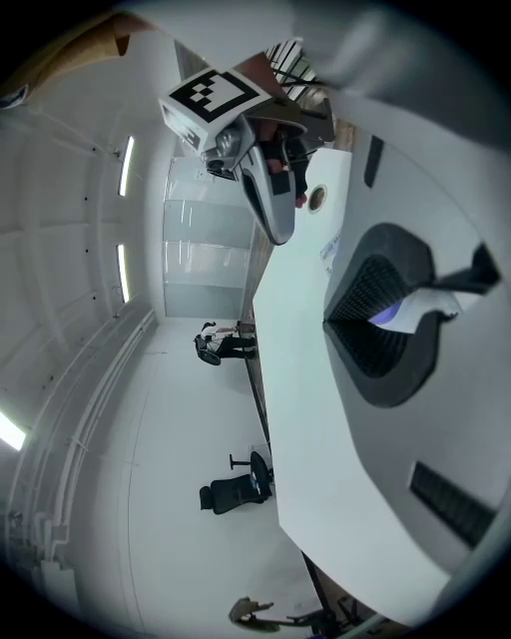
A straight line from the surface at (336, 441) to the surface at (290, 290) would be 323 mm long.
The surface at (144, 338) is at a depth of 3475 mm.
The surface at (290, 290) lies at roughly 363 mm from the camera.
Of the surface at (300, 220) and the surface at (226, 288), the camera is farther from the surface at (226, 288).
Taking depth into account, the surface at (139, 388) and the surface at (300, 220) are 3318 mm apart.
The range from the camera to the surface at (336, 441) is 180 mm.
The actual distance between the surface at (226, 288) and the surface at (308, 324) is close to 4061 mm.
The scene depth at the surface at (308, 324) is 292 mm.
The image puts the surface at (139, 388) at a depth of 2285 mm.
